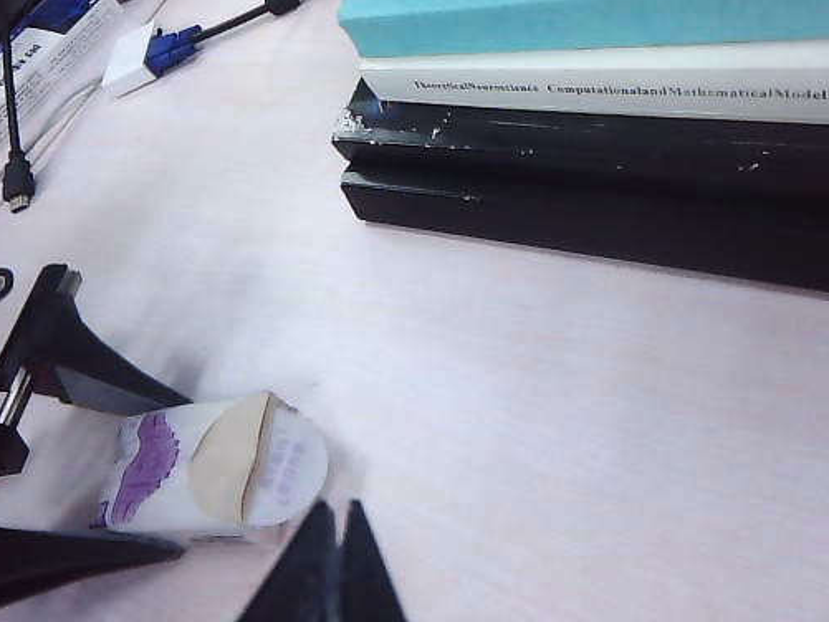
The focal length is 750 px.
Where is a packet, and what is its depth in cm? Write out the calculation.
Position in the image: (209, 464)
Endpoints: (115, 465), (330, 465)
Span in pixels = 330 - 115 = 215 px
Actual span ≈ 9.0 cm
Distance from the camera = focal length * actual span / span in pixels = 750 * 9.0 / 215 = 31.4 cm
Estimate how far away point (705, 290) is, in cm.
27.7
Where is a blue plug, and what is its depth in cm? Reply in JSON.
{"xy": [166, 48], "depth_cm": 55.1}
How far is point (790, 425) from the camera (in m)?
0.238
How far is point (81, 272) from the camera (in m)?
0.452
